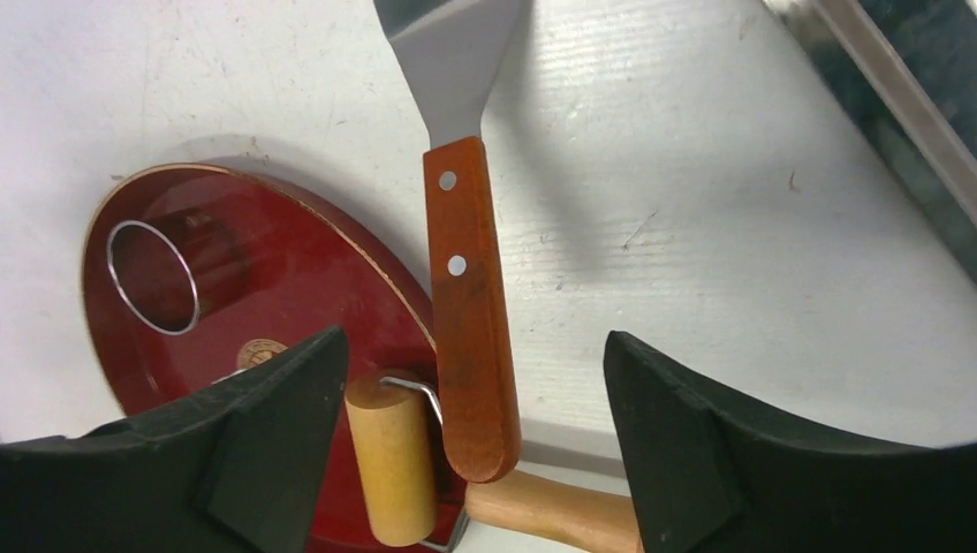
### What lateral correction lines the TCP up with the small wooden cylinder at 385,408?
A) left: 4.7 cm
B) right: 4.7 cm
A

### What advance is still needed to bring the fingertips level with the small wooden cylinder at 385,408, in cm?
3.0 cm

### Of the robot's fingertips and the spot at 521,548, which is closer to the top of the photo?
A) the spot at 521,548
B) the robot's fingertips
B

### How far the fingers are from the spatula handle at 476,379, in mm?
16 mm

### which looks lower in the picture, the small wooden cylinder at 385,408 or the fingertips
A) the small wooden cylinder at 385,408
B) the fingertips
A

